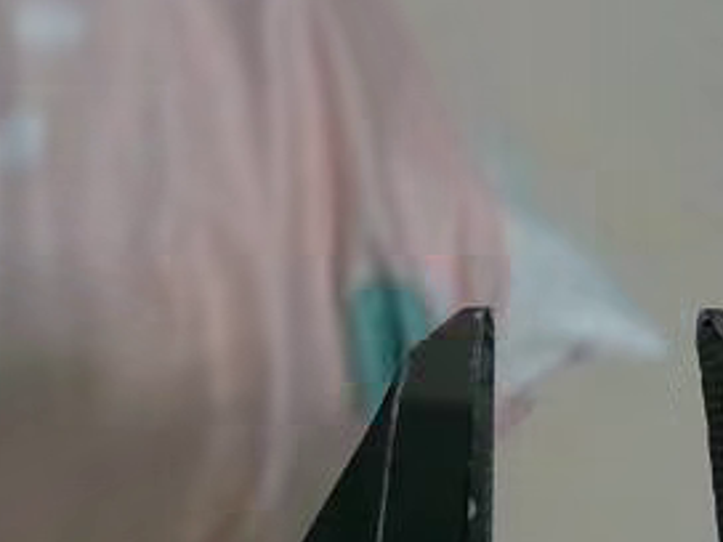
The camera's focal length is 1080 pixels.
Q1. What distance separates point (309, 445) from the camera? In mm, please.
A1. 274 millimeters

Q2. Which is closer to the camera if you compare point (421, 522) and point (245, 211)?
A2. point (421, 522)

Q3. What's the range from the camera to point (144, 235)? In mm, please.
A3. 248 millimeters

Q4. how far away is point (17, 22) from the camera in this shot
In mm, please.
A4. 244 millimeters

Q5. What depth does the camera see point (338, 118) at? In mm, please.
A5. 262 millimeters

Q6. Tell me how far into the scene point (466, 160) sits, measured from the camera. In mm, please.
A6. 293 millimeters

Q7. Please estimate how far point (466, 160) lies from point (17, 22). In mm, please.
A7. 117 millimeters

